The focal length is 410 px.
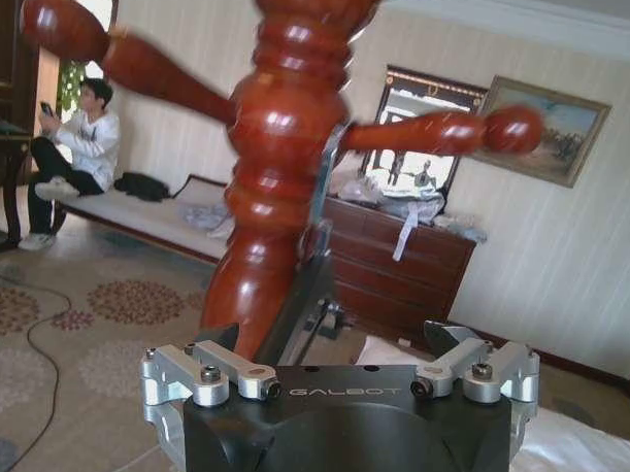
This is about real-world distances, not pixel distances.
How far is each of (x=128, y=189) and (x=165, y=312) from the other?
1.420 metres

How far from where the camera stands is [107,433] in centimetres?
159.8

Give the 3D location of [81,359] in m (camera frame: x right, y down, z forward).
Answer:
(-1.138, 0.603, 1.957)

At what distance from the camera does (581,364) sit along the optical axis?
10.763 ft

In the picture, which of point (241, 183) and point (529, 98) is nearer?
point (241, 183)

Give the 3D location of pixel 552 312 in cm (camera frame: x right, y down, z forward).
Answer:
(190.4, 61.8, 325.7)

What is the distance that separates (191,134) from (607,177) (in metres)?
3.326

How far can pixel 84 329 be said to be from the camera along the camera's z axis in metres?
2.175

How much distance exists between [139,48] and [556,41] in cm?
345.9

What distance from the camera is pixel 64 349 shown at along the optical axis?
1.986 m

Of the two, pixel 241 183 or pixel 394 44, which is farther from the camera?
pixel 394 44

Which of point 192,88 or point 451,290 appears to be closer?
point 192,88

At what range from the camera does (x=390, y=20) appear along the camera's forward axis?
305.7 cm

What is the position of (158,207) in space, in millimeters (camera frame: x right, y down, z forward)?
(-1274, -230, 3286)

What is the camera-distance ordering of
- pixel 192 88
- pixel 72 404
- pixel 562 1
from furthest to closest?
pixel 562 1, pixel 72 404, pixel 192 88

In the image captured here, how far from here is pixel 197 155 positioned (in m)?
3.595

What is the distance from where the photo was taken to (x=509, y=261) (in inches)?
127.79

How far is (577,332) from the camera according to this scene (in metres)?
3.246

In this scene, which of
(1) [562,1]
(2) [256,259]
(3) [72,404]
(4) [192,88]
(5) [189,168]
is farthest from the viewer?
(5) [189,168]

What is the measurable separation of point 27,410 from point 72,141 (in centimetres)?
205.1

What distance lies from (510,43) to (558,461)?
277.6 cm

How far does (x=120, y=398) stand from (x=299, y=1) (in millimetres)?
1969

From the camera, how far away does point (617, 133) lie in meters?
2.908
